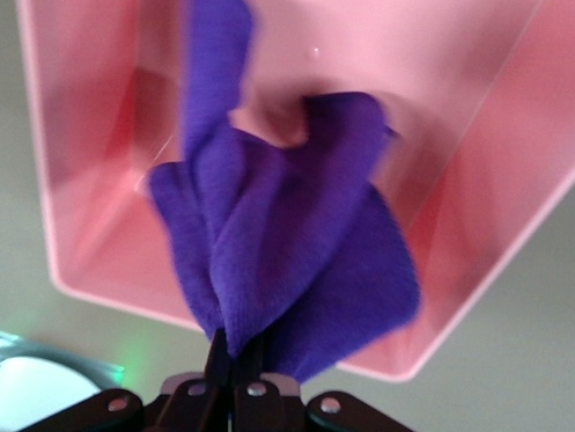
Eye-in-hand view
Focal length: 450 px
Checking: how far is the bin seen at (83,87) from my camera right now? 23.3 cm
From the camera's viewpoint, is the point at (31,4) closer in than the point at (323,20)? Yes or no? yes
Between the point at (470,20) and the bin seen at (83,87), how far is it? 21.7 cm
